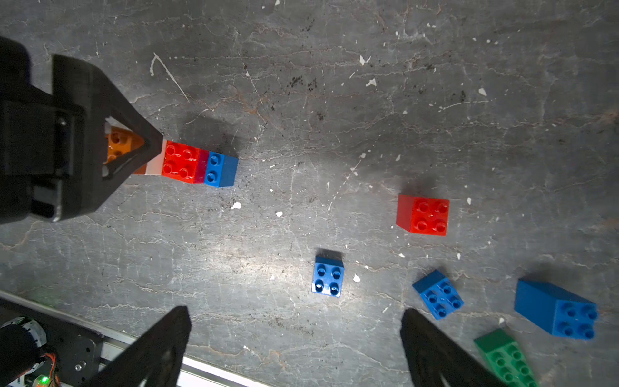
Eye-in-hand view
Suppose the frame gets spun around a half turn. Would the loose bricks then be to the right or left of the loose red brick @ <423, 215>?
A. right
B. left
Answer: A
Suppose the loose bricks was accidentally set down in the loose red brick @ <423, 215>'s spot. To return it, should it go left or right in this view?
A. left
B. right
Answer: A
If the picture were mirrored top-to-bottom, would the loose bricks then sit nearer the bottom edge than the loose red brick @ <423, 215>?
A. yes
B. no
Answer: B
